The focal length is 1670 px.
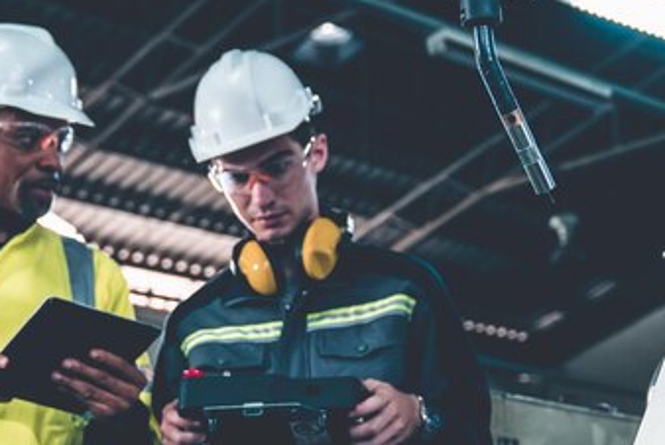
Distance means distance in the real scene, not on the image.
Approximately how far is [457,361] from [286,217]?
20.7 inches

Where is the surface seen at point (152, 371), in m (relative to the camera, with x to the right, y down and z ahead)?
(-0.44, 0.36, 4.09)

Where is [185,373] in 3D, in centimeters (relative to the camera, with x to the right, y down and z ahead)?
(-31, 32, 354)

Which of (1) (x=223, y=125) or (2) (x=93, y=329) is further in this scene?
(1) (x=223, y=125)

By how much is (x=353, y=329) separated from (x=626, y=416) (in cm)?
186

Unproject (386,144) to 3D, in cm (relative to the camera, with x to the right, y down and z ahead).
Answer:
(46, -66, 1424)

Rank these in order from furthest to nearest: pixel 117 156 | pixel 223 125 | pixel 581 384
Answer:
pixel 581 384
pixel 117 156
pixel 223 125

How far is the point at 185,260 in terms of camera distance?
14604 millimetres

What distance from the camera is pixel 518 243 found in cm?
1613

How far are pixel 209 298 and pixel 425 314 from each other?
0.53 metres

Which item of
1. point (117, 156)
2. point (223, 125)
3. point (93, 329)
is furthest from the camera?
point (117, 156)

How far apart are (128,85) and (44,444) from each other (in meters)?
9.28

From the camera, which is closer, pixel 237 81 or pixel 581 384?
pixel 237 81

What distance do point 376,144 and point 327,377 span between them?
10.7 meters

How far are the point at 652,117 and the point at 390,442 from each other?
1156 cm

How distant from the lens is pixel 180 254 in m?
14.5

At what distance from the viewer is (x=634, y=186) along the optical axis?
51.5ft

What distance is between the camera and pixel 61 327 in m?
3.30

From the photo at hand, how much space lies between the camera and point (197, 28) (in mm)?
12565

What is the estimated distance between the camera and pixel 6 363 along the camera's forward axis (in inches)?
130

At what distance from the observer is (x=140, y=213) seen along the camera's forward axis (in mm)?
13732

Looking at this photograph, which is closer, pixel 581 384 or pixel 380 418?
pixel 380 418

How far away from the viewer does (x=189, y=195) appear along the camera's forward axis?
13927 mm
